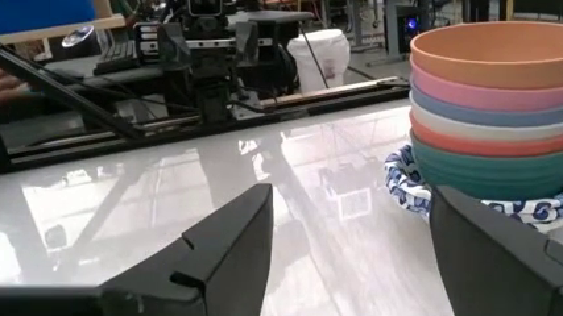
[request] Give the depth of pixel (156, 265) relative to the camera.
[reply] 6.9 cm
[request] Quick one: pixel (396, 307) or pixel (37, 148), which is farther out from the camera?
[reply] pixel (37, 148)
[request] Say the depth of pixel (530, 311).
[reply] 6.5 cm
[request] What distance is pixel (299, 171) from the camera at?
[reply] 53.0 cm
